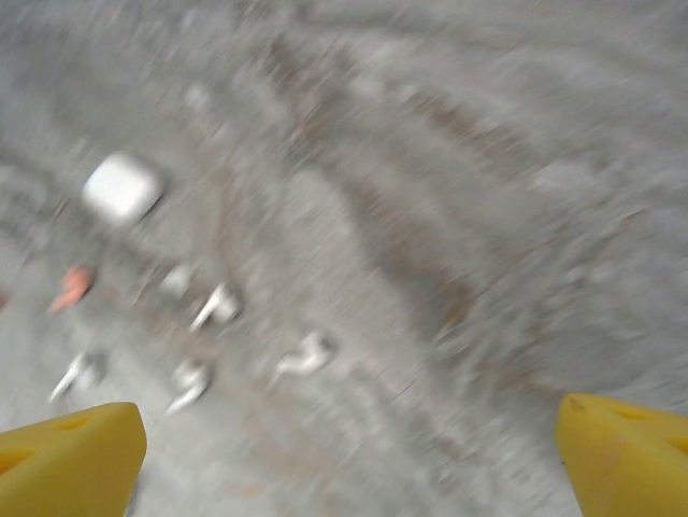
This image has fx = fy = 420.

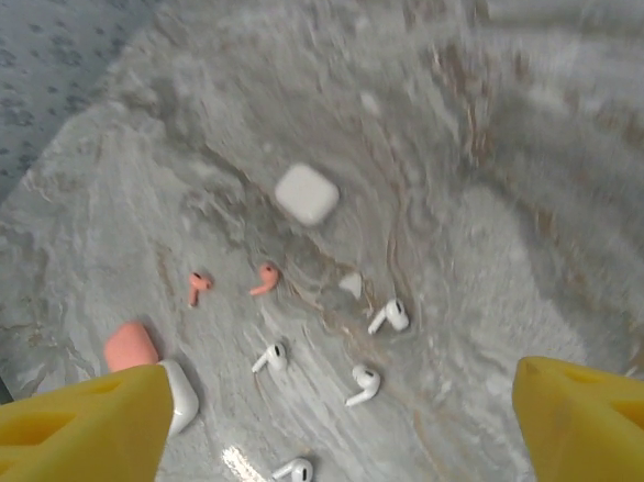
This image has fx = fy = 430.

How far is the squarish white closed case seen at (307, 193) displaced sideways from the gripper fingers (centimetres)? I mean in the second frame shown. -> 2.7 centimetres to the left
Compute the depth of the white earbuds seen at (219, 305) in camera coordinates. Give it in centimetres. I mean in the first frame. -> 28.2 centimetres
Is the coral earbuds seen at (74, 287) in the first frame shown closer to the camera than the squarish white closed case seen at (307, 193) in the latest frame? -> Yes
